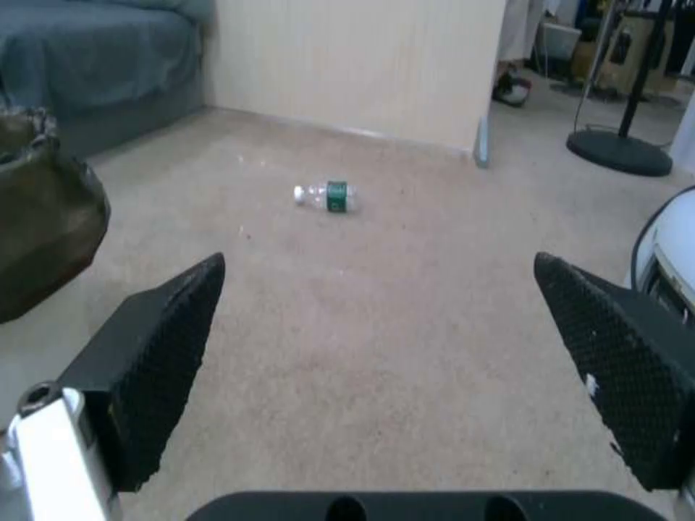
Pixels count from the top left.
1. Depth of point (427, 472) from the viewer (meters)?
It's about 0.464 meters away.
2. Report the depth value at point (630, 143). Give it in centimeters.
That's 166.3 centimeters.
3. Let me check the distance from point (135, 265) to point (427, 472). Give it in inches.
Around 25.1 inches.
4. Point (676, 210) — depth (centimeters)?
About 60.0 centimeters.
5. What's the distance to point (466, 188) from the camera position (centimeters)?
That's 119.6 centimeters.
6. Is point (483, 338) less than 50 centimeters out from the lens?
No
